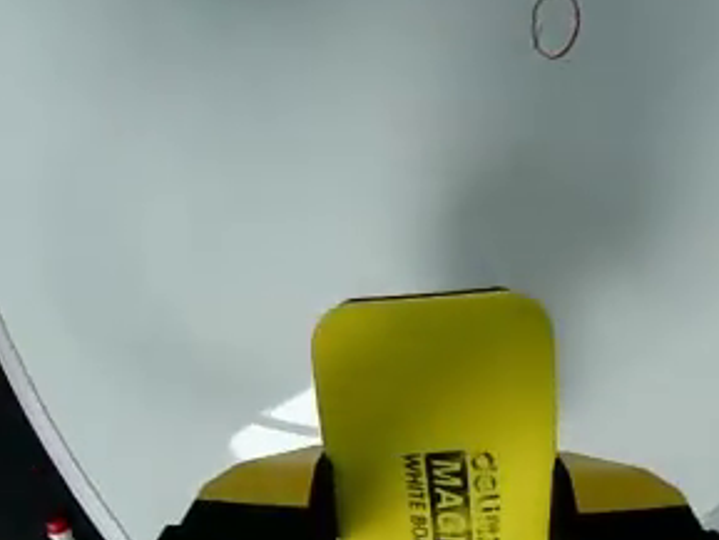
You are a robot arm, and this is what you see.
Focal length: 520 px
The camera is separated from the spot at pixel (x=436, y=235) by 228 mm.
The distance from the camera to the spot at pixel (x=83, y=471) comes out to 253 mm.
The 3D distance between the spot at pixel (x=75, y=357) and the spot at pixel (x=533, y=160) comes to 254 mm.
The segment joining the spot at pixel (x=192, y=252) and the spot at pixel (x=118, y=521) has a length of 161 mm.
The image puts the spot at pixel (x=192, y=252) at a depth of 243 mm.
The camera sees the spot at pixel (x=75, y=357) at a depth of 252 mm.
